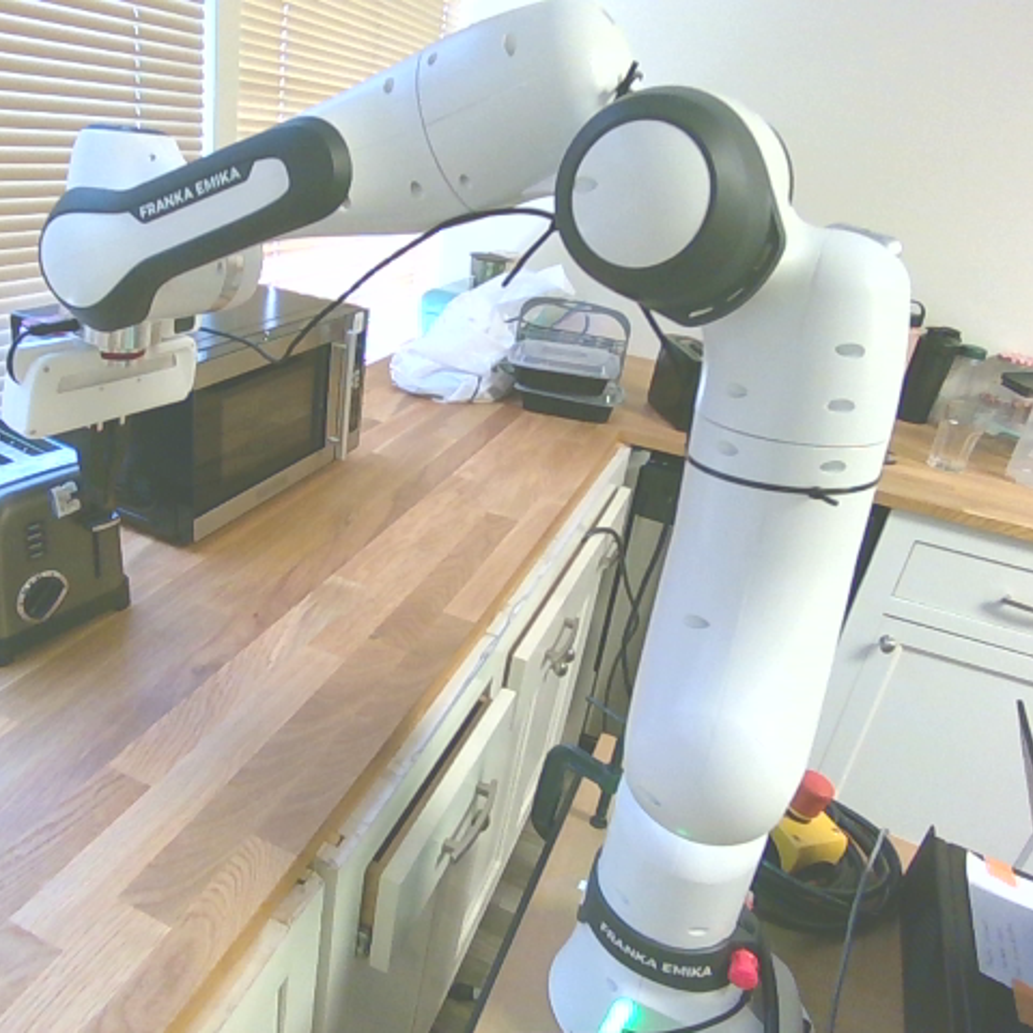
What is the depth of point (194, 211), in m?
0.553
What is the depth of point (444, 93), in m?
0.499
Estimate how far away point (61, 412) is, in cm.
74.3
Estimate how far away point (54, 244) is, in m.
0.593
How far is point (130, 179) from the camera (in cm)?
67.8
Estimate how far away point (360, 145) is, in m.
0.522
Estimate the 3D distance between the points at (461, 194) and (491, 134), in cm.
4.4
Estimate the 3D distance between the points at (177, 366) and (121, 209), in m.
0.281
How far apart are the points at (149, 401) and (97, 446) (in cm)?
6.6
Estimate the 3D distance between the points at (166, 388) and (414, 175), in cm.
40.9
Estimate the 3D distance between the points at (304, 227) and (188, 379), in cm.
35.7
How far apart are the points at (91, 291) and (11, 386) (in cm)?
16.9
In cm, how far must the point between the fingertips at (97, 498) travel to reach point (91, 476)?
3.2
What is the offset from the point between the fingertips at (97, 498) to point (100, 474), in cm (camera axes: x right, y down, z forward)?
1.2, -2.2, -2.8
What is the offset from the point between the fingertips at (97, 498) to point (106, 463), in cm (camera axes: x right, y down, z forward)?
1.8, -3.3, -2.7
